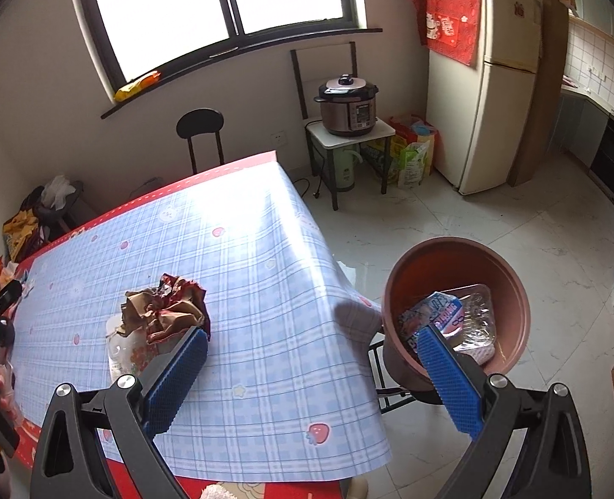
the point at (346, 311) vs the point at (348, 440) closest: the point at (348, 440)
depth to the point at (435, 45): 962 mm
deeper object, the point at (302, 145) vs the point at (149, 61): the point at (302, 145)
